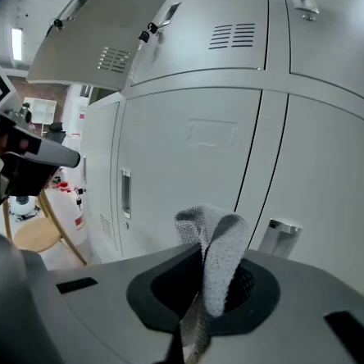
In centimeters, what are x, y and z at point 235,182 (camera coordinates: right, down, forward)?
(6.4, 0.2, 14.0)

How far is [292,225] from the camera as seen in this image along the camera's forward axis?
10.7cm

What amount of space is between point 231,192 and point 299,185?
0.082 metres

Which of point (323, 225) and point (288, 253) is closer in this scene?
point (323, 225)

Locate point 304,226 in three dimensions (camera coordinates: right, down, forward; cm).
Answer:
(14.2, 5.6, 9.8)

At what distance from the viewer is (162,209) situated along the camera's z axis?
0.214 metres

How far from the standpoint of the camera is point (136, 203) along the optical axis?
0.253 metres

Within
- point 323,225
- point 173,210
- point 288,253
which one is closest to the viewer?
point 323,225

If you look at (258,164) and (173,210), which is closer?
(258,164)

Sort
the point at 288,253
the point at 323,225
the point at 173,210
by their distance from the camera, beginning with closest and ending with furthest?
the point at 323,225 → the point at 288,253 → the point at 173,210

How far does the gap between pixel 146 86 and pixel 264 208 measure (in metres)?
0.285

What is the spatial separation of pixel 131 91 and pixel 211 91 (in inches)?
7.32

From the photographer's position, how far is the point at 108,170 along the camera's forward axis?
0.302 metres

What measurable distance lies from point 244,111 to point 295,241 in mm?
176

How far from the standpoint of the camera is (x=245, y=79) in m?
0.113

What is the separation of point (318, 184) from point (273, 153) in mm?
64

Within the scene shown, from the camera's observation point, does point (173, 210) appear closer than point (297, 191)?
No

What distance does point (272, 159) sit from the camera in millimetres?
113

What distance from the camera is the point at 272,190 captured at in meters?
0.117

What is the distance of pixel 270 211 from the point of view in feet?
0.394

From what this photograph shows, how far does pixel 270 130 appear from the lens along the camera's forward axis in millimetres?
109

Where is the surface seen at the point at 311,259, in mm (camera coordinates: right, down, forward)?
(164, 108, 92)

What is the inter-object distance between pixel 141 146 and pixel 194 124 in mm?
111
